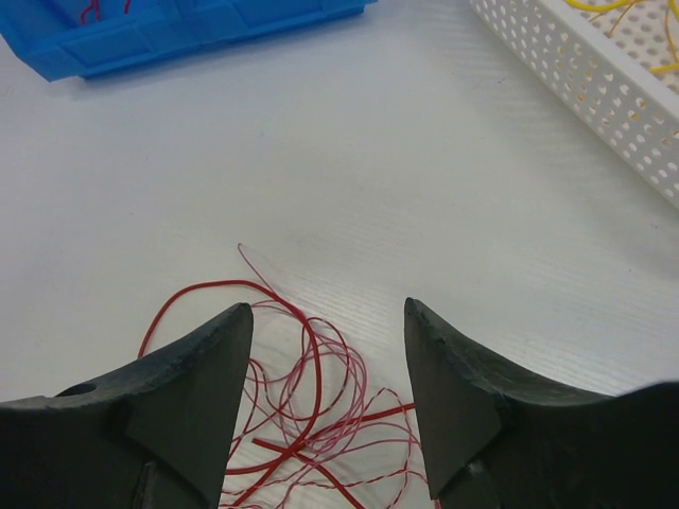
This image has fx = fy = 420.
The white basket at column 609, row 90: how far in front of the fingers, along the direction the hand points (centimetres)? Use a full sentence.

Counting only the direction the gripper points, the white basket at column 609, row 90 is ahead of the jaw tips by 13 centimetres.

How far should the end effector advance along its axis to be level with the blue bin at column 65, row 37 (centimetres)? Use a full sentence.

Moving straight along its axis, the tool tip reaches the level of the blue bin at column 65, row 37 after 28 centimetres.

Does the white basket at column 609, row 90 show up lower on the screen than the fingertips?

No.

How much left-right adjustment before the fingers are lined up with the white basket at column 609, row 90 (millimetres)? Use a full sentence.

Measured left/right from the fingertips, the white basket at column 609, row 90 sits 152 millimetres to the right.

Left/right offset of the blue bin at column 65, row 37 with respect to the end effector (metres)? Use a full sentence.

The side offset from the fingertips to the blue bin at column 65, row 37 works out to 0.22 metres to the left.

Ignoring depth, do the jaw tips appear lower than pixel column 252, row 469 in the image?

No.

